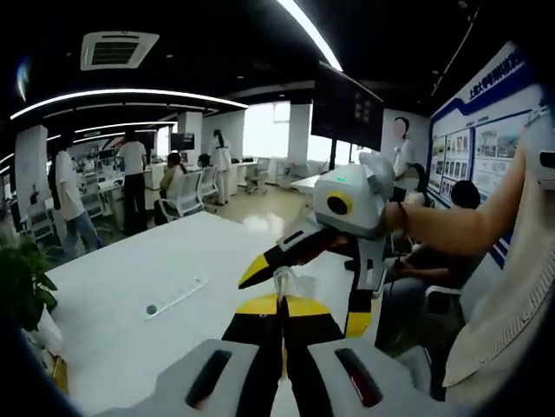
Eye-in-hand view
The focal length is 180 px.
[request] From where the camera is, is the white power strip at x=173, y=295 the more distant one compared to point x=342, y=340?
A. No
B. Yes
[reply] B
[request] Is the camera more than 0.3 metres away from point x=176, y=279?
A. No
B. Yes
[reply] B
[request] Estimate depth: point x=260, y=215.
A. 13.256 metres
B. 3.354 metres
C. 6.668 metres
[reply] B
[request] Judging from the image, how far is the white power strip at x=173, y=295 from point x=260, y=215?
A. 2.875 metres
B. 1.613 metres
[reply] A
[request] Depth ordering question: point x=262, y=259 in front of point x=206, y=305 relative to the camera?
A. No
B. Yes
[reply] B
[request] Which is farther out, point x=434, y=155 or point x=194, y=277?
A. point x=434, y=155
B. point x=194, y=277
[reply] A
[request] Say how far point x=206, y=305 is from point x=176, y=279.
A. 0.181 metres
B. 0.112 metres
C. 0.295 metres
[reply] A
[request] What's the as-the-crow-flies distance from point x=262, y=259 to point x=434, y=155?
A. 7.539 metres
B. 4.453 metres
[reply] B
